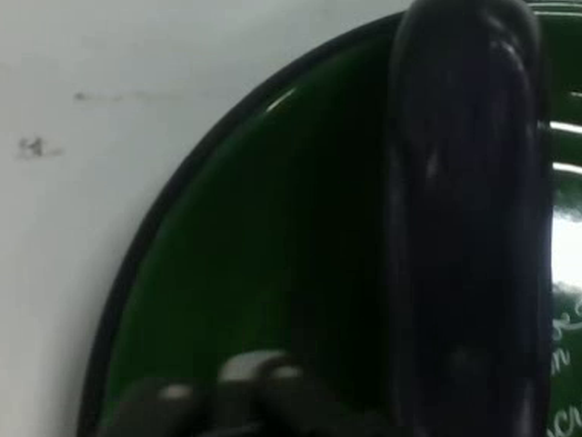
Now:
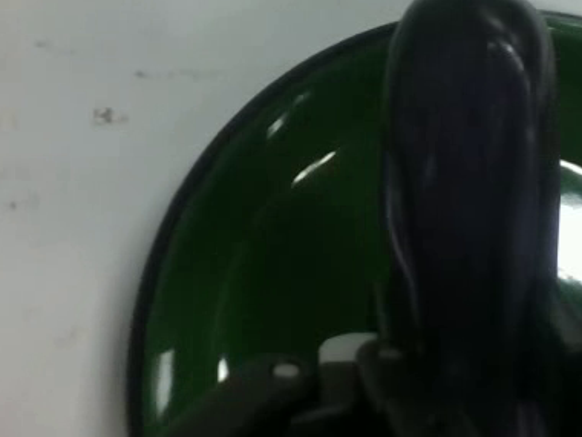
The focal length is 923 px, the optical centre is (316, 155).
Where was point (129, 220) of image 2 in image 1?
[58, 279]
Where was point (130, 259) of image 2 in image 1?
[58, 330]
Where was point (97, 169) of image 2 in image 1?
[20, 214]
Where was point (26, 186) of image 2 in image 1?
out of view
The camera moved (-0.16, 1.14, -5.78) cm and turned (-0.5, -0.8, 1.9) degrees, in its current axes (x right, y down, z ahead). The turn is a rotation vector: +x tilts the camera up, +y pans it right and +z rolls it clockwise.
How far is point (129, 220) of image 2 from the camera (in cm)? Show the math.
In image 1: (58, 279)
Lens distortion: small
With the camera's turn undone = (58, 279) rotated by (0.5, 0.8, -1.9) degrees = (76, 279)
Disparity in y = 279 − 220 = 59 px
Pixels from centre = 279 − 155 = 124 px
Depth = (focal length × move down − pixels from centre × move ahead) ÷ disparity = (923 × 1.14 − 124 × (-5.78)) ÷ 59 = (1052.22 − (-716.72)) ÷ 59 = 1768.94 ÷ 59 = 30.0 cm
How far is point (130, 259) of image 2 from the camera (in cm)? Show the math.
In image 1: (58, 330)
Lens distortion: small
With the camera's turn undone = (58, 330) rotated by (0.5, 0.8, -1.9) degrees = (78, 329)
Disparity in y = 329 − 259 = 70 px
Pixels from centre = 329 − 155 = 174 px
Depth = (focal length × move down − pixels from centre × move ahead) ÷ disparity = (923 × 1.14 − 174 × (-5.78)) ÷ 70 = (1052.22 − (-1005.72)) ÷ 70 = 2057.94 ÷ 70 = 29.4 cm
